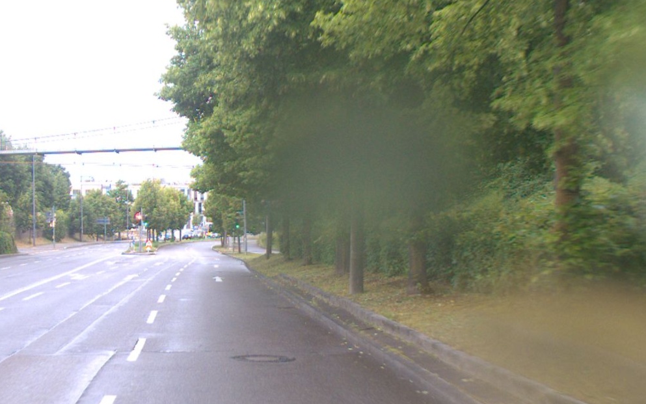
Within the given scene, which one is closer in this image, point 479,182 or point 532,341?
point 532,341

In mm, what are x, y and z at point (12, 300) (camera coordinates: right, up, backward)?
(-7281, -2197, -24135)

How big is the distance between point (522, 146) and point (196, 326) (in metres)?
6.63

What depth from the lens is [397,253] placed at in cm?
2533

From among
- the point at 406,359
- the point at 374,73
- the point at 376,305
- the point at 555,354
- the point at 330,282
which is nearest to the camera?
the point at 555,354

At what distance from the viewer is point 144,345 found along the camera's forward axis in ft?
49.3

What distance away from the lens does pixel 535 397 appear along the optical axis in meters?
9.14

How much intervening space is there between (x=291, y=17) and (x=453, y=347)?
704 cm

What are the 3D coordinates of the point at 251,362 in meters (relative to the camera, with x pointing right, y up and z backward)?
(-0.90, -1.91, -13.11)

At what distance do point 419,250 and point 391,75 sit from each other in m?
3.61

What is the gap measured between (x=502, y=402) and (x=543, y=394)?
0.36 metres

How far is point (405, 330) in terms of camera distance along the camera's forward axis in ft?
48.3

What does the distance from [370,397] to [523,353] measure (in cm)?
177

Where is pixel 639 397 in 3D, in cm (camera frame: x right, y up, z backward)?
(234, -138, -792)

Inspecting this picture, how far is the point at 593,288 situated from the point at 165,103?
19.6 metres

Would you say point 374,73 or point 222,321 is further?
point 222,321

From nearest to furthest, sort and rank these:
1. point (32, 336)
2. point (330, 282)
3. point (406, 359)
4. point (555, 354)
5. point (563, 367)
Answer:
1. point (563, 367)
2. point (555, 354)
3. point (406, 359)
4. point (32, 336)
5. point (330, 282)

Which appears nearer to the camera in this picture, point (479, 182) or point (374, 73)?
point (374, 73)

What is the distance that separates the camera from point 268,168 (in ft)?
149

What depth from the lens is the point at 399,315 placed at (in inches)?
649

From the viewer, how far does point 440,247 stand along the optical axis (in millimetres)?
20091

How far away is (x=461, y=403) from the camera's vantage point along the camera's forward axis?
9.69 metres

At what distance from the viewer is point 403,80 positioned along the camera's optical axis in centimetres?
1774
